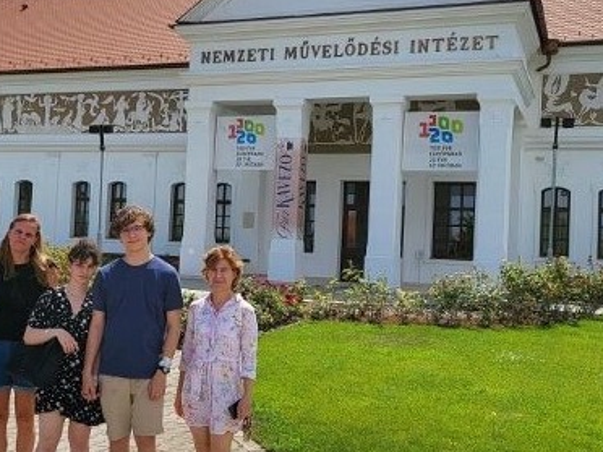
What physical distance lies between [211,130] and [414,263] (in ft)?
21.6

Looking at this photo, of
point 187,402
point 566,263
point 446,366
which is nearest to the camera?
point 187,402

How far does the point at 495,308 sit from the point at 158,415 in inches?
471

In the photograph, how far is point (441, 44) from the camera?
2112 centimetres

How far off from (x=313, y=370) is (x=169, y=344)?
5.67 meters

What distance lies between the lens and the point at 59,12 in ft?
111

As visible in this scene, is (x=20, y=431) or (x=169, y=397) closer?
(x=20, y=431)

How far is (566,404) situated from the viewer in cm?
939

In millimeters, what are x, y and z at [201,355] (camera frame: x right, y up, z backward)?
(-592, -769, -5350)

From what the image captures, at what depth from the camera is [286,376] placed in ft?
34.2

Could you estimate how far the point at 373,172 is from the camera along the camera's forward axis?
70.4 ft

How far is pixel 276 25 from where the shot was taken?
878 inches

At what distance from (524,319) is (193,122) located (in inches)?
415

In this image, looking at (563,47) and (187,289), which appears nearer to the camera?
(187,289)

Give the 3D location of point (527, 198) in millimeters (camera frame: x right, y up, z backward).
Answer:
(5901, 716, -24032)

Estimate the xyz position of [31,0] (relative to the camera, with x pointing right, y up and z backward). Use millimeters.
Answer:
(-10596, 8843, -35341)

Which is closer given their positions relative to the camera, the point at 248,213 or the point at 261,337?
the point at 261,337

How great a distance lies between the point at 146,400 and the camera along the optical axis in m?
5.30

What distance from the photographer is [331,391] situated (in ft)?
31.5

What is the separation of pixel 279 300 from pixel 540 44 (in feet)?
38.7

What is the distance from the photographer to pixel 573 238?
78.4 ft

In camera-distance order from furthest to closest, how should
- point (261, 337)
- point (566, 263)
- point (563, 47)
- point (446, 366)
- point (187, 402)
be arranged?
point (563, 47) > point (566, 263) > point (261, 337) > point (446, 366) > point (187, 402)

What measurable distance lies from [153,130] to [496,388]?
19.7 m
